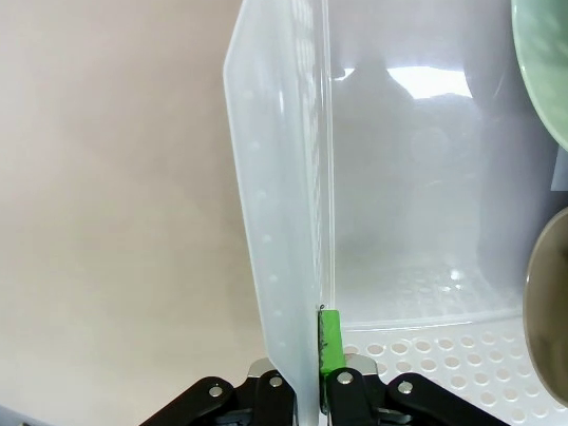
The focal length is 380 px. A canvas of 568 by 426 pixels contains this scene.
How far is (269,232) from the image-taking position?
0.079m

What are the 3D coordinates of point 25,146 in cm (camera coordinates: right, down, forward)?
(-13.4, -3.5, 16.4)

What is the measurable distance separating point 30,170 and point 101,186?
0.047m

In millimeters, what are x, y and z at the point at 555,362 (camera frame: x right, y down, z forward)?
(141, 78, 152)

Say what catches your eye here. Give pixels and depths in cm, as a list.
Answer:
- thin white wall (283, 228): 8.0 cm

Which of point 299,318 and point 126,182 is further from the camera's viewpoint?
point 126,182

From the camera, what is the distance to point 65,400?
268 mm

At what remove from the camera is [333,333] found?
123mm

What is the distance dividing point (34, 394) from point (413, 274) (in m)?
0.345

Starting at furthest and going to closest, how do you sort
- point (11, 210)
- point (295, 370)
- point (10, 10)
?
point (11, 210) → point (10, 10) → point (295, 370)

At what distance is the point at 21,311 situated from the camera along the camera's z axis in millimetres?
221

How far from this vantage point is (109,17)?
135 mm

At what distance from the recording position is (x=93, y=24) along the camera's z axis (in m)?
0.136

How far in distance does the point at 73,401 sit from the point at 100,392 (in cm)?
4.7

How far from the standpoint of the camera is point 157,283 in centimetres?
19.4

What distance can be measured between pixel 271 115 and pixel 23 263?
0.210 m

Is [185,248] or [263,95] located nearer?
[263,95]

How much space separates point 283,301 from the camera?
85mm
